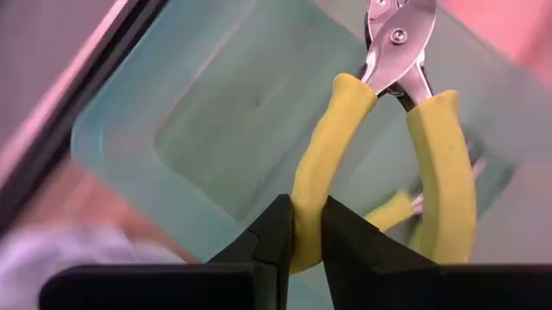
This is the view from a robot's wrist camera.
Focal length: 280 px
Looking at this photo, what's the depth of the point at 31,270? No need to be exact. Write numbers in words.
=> One hundred fifty-three millimetres.
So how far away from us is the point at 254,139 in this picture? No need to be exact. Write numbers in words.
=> Two hundred thirteen millimetres.
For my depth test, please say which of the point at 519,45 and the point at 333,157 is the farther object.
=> The point at 519,45.
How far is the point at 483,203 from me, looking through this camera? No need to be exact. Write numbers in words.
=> Two hundred eight millimetres.
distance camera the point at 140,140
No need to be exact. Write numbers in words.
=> Two hundred seventeen millimetres.
